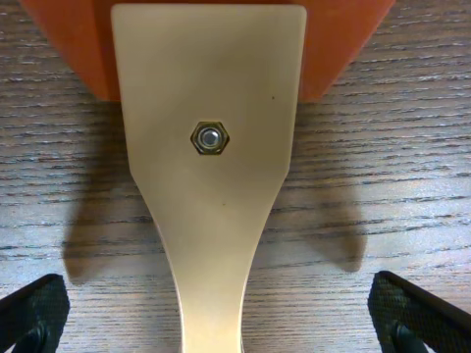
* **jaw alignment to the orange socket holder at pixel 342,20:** Right: 2.3 cm; up: 7.3 cm.
